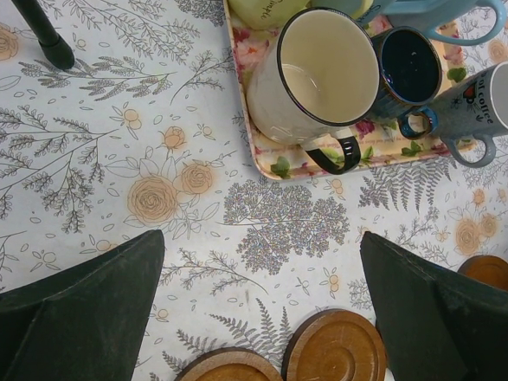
Suppose I mirror this picture across its vertical axis. Would the shiny black curved handle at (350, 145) then appear on the left or right? -> left
Pushed sideways the short way to the frame's border, which border does the shiny black curved handle hit, left or right? -> right
